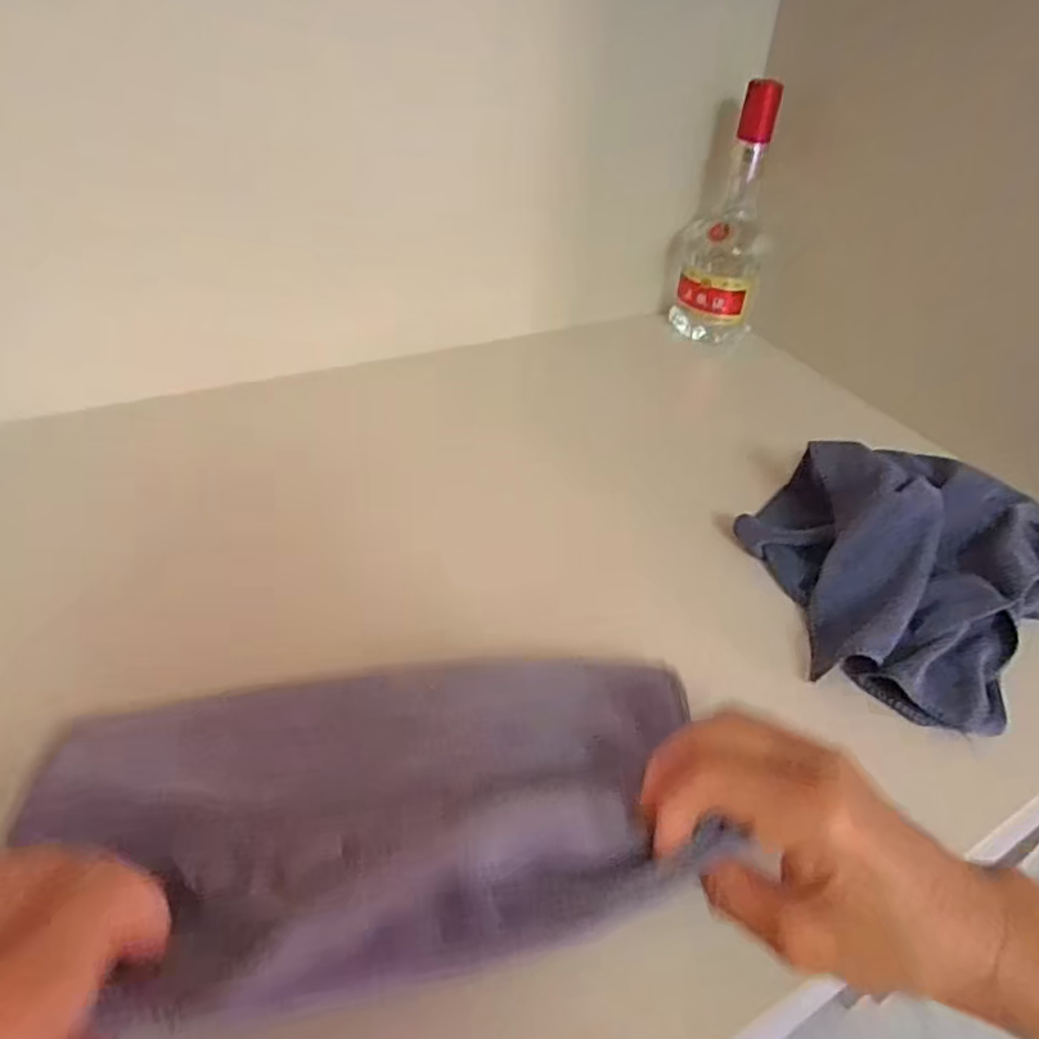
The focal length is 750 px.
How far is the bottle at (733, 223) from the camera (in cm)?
76.4
